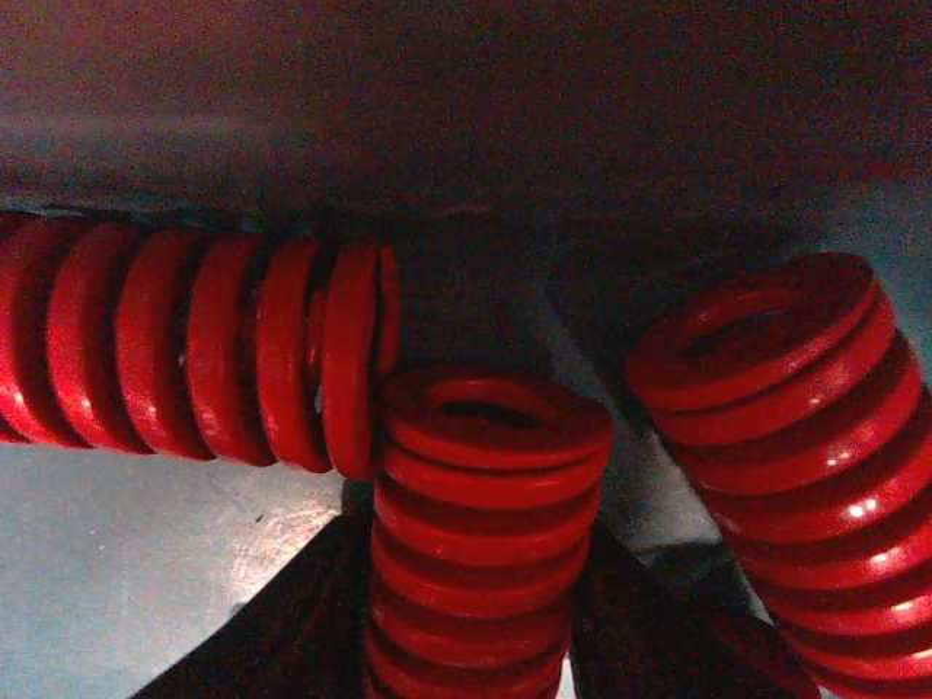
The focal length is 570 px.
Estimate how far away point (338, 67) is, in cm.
7.9
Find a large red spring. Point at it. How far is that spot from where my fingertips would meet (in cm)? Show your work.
Where the fingertips would meet: at (466, 541), depth ≈ 9.6 cm
Large red spring: at (487, 488), depth ≈ 6.5 cm
Forward = object depth − fingertip depth = 6.5 − 9.6 = -3.1 cm
Right of the fingertips ≈ 0.2 cm
Down from the fingertips ≈ -1.7 cm
Distance = √(forward² + right² + down²) = √((-3.1)² + 0.2² + (-1.7)²) = 3.5 cm
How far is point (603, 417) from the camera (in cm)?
7.2
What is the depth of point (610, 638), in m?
0.066
